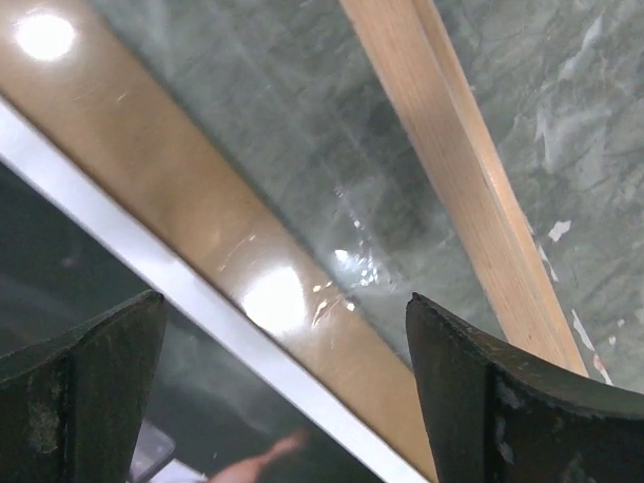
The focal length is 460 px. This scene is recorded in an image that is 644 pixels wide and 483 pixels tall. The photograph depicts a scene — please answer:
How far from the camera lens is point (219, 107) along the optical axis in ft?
0.483

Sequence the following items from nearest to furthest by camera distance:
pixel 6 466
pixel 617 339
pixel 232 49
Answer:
pixel 6 466, pixel 232 49, pixel 617 339

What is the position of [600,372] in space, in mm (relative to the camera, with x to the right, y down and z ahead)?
(120, 57, 200)

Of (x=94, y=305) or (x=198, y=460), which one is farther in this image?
(x=198, y=460)

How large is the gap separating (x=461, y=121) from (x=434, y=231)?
0.131ft

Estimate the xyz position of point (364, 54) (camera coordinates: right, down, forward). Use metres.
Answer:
(0.013, -0.058, 0.142)

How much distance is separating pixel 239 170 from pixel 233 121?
0.017 meters

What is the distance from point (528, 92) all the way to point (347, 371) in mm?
127

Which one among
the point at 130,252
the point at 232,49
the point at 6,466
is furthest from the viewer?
the point at 130,252

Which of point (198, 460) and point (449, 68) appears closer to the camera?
point (449, 68)

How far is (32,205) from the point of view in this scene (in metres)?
0.155

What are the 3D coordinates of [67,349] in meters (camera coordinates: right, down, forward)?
(-0.052, 0.022, 0.090)

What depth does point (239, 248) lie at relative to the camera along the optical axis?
0.169m

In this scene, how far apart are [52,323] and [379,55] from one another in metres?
0.159

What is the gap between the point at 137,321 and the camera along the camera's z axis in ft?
0.397

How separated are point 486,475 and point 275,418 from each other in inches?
5.21

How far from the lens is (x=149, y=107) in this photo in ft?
0.479

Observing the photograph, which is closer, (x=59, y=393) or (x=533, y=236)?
(x=59, y=393)

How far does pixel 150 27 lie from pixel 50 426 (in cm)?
11.4

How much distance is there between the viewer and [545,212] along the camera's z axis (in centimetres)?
16.7

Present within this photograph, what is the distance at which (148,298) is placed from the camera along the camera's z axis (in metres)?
0.132

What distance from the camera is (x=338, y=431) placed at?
0.207 metres

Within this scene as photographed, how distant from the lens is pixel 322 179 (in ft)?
0.521
